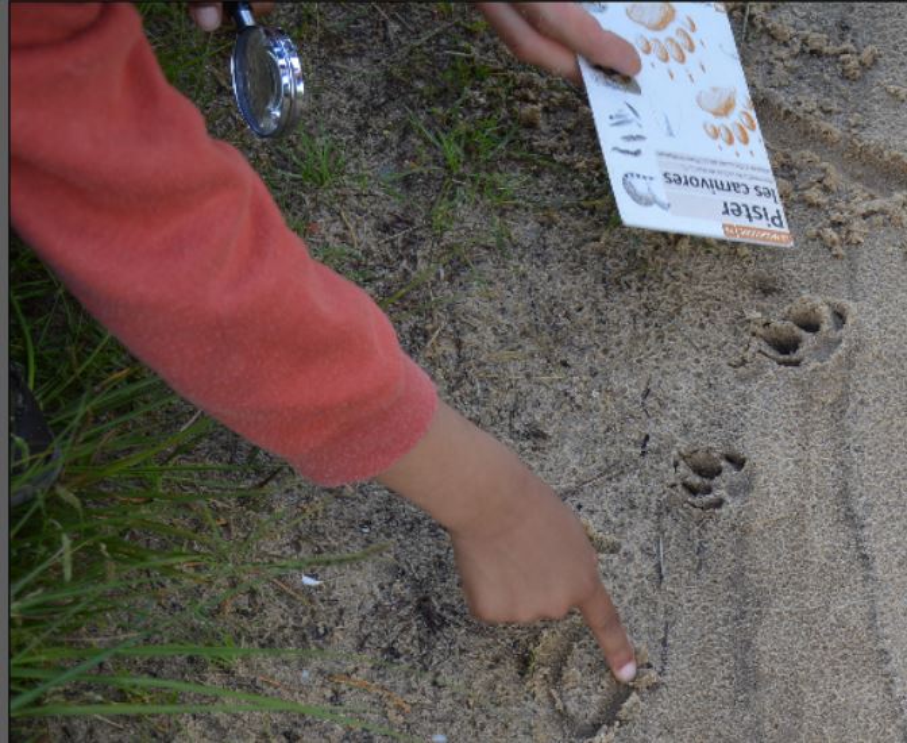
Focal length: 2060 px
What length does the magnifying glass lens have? About 61 mm
